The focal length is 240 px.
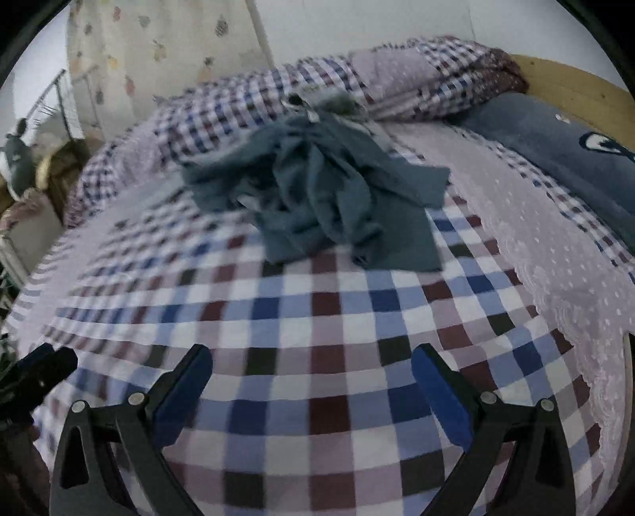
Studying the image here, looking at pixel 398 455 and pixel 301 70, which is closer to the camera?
pixel 398 455

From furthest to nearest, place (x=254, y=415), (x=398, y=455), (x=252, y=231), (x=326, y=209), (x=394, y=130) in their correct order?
1. (x=394, y=130)
2. (x=252, y=231)
3. (x=326, y=209)
4. (x=254, y=415)
5. (x=398, y=455)

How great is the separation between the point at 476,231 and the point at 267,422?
28.7cm

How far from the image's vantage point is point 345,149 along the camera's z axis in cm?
28.5

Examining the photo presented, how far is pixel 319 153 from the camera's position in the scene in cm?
26.5

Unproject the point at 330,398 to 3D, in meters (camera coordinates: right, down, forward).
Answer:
(0.011, 0.079, 0.142)

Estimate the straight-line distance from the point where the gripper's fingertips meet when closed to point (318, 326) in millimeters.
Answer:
56

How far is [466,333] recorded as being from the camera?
159 mm

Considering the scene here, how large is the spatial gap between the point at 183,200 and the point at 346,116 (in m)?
0.400

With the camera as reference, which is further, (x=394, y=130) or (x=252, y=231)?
(x=394, y=130)

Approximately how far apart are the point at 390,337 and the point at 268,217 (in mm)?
167

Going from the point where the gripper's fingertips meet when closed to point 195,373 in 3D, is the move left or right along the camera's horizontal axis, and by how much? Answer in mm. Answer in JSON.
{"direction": "left", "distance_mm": 51}

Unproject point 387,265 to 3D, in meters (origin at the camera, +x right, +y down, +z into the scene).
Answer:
(0.069, -0.008, 0.220)

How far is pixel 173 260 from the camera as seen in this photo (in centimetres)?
27.7

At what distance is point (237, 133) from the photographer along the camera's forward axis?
50.9 centimetres

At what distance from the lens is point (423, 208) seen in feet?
0.915

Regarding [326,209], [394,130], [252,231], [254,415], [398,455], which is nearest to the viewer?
[398,455]

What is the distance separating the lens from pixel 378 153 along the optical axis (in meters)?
0.343

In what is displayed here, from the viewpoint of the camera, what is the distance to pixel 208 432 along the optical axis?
0.415 ft

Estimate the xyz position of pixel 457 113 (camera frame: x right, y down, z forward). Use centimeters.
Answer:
(49.5, -55.7, 59.2)

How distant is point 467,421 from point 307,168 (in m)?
0.269

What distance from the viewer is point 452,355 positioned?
0.473 ft

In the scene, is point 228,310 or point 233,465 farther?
point 228,310

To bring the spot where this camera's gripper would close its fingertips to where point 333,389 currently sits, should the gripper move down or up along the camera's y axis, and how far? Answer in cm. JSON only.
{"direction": "down", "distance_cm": 3.9}

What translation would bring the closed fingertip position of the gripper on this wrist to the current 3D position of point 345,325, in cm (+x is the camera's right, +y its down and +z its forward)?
(2.3, 0.2, 5.4)

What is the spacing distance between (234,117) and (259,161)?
44.1 cm

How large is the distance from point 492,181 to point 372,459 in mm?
441
